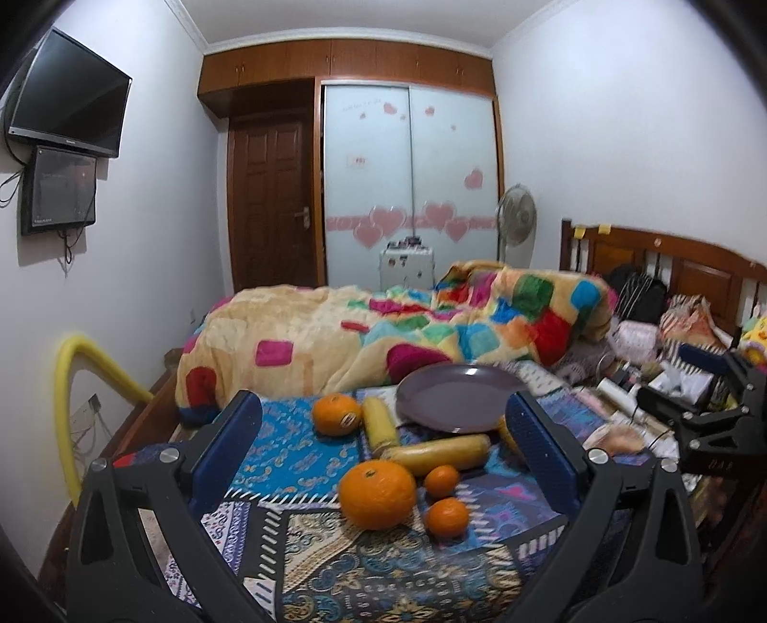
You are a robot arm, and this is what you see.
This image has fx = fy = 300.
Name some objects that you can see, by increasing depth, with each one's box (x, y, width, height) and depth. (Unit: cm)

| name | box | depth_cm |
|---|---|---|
| orange fruit | [425, 497, 45, 42] | 18.7 |
| orange fruit | [338, 460, 78, 70] | 19.7 |
| orange fruit | [424, 465, 37, 34] | 23.2 |
| orange fruit | [312, 393, 50, 44] | 33.5 |
| dark round plate | [397, 363, 130, 71] | 41.2 |
| colorful patchwork blanket | [176, 262, 434, 163] | 69.9 |
| white storage box | [380, 246, 55, 45] | 192.5 |

